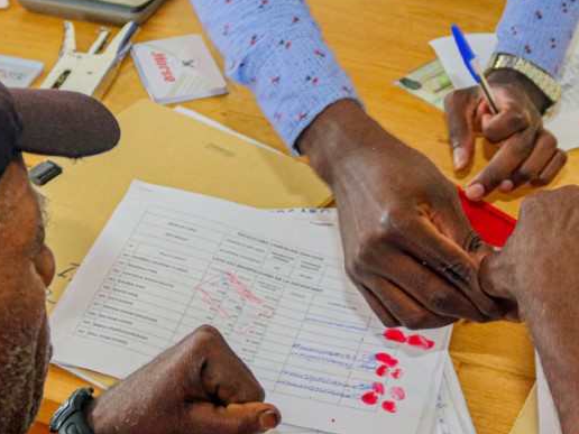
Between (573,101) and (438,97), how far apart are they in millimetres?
188

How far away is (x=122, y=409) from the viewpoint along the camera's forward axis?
985 millimetres

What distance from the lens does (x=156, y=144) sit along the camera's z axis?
4.29ft

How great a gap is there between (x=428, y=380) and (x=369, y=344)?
7 cm

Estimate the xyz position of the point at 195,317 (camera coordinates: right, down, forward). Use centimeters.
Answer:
(-10, 11, 108)

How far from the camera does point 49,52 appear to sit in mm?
1489

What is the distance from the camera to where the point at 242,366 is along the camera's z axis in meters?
1.00

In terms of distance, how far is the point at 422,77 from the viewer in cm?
142

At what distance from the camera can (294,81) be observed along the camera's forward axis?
1.20m

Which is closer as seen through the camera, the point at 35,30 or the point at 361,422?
the point at 361,422

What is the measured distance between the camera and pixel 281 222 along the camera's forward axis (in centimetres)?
119

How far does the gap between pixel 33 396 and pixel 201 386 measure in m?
0.17

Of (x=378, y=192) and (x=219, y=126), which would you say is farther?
(x=219, y=126)

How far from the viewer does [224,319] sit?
108 centimetres

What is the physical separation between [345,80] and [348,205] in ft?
0.65

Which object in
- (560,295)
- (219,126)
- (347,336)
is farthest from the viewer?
(219,126)

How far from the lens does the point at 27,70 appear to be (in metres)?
1.44

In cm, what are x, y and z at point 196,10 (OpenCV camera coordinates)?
(-13, -28, 135)

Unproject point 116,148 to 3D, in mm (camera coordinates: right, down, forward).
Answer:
(-228, -90, 1300)

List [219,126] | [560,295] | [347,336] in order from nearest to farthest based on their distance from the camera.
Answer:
[560,295] → [347,336] → [219,126]

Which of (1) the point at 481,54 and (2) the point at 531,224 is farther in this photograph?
(1) the point at 481,54

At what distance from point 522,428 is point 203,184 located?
19.7 inches

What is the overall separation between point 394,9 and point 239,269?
614mm
